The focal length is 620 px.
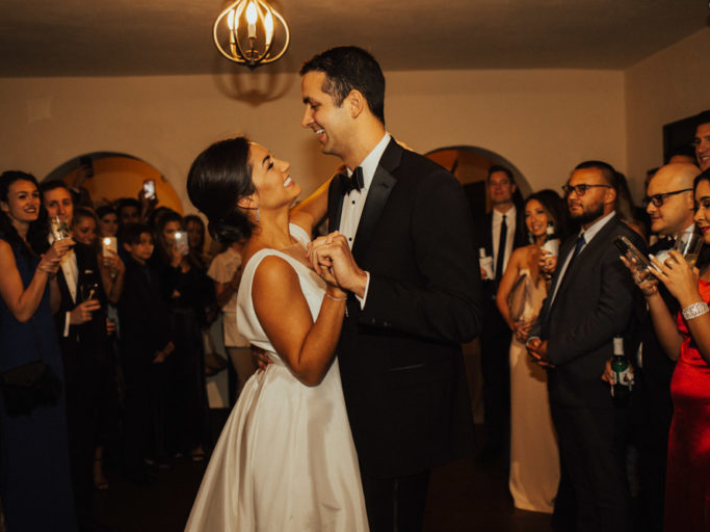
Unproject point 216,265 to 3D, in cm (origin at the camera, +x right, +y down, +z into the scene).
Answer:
(-125, 0, 562)

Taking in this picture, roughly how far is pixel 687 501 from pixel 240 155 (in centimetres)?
200

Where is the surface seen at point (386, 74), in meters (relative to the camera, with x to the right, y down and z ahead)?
(0.32, -1.99, 6.46)

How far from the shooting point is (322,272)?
1478 mm

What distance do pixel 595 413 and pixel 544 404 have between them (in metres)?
1.06

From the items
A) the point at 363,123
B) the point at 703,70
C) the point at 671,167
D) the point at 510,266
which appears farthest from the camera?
the point at 703,70

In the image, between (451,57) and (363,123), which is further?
(451,57)

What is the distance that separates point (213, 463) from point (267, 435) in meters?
0.23

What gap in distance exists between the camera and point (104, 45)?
530 cm

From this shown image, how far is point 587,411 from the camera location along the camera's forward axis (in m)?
2.87

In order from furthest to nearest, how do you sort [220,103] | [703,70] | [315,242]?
[220,103]
[703,70]
[315,242]

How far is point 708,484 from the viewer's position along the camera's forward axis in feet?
7.11

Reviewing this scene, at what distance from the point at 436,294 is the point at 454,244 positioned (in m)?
0.14

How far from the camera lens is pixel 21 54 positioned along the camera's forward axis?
18.1 feet

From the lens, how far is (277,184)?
6.62ft

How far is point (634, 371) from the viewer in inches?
110

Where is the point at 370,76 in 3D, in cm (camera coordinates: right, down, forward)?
(5, -55, 182)

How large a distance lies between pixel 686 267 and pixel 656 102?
180 inches

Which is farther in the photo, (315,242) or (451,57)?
(451,57)

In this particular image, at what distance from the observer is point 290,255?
6.44 ft

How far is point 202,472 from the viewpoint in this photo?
15.6 ft

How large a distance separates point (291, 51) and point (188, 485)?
3.76m

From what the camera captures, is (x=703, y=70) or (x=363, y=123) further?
(x=703, y=70)
